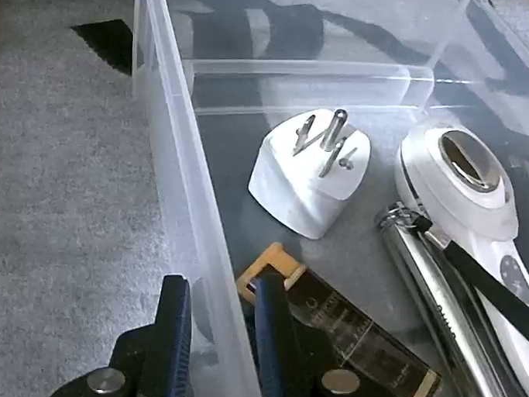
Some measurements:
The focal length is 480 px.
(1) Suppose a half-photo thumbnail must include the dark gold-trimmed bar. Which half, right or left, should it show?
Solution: right
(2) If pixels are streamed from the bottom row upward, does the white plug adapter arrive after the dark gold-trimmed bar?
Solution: yes
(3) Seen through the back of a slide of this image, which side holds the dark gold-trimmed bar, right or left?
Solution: left
